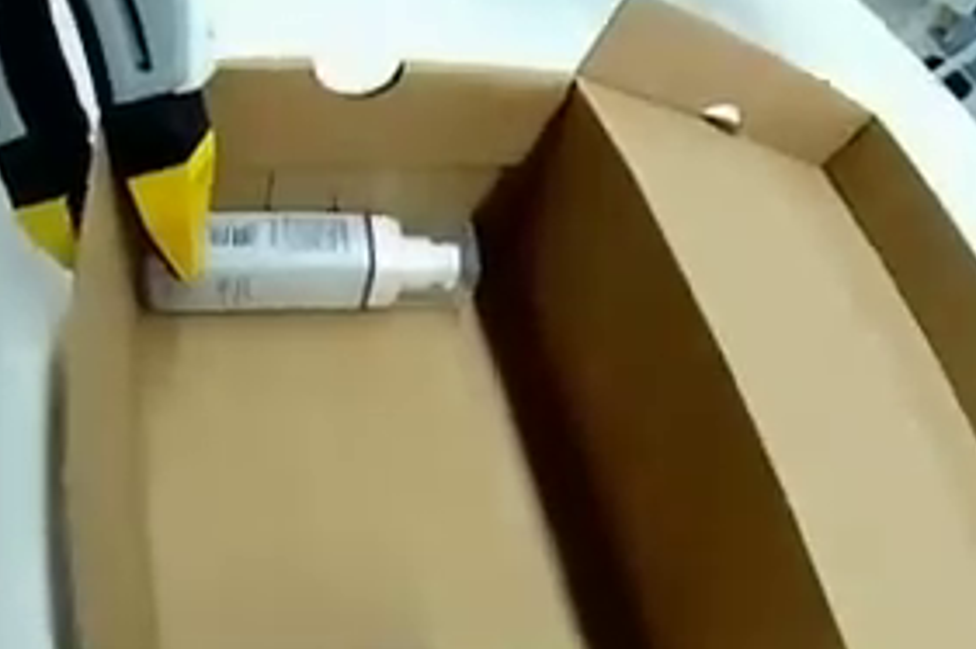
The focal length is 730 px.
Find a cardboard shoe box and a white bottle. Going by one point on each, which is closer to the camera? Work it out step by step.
Cardboard shoe box: pixel (738, 463), depth: about 18.9 cm
White bottle: pixel (276, 258), depth: about 24.0 cm
Depths: 18.9 < 24.0
Answer: cardboard shoe box
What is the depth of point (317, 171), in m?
0.240
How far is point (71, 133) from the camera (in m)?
0.175
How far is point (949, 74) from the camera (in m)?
2.862
